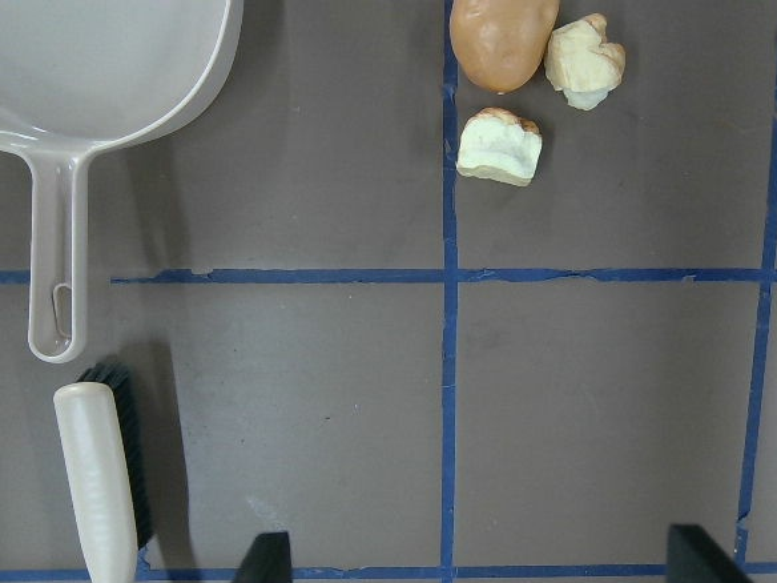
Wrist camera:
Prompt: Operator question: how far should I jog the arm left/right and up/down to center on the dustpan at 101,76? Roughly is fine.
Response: 24 cm to the left and 20 cm up.

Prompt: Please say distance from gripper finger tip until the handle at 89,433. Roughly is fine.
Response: 35 cm.

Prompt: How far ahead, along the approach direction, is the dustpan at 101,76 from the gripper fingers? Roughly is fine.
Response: 29 cm.

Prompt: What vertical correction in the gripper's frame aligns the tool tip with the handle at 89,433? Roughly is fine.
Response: 5 cm down.

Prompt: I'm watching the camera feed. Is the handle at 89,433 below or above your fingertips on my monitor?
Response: Above.

